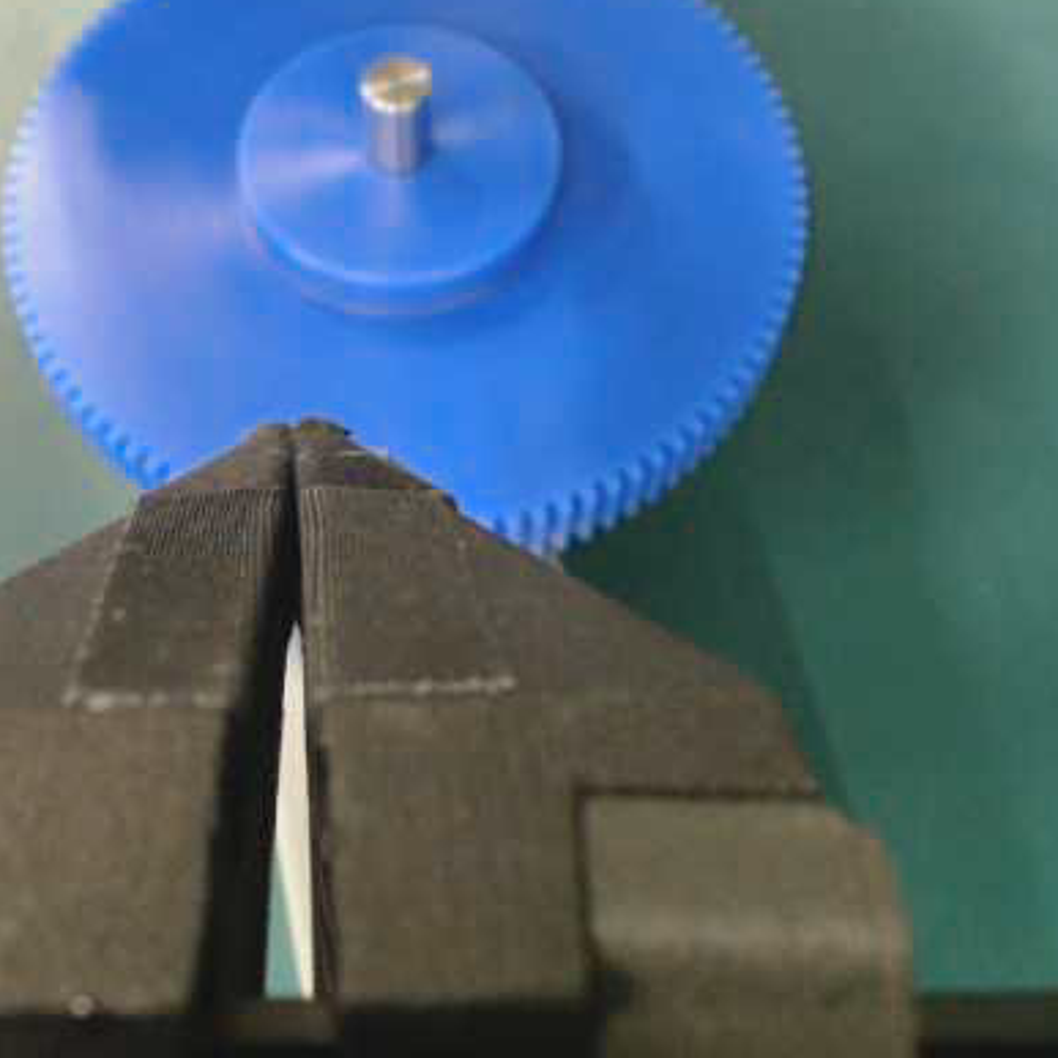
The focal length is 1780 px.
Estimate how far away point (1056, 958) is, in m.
0.314
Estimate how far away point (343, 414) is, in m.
0.316
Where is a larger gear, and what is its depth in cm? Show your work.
Location: (400, 293)
Edges: (17, 146), (800, 271)
Apparent size = sqrt((800 - 17)^2 + (271 - 146)^2) = 793 px
Actual size ≈ 15.0 cm
Distance = focal length * actual size / apparent size = 1780 * 15.0 / 793 = 33.7 cm
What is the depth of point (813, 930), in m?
0.075
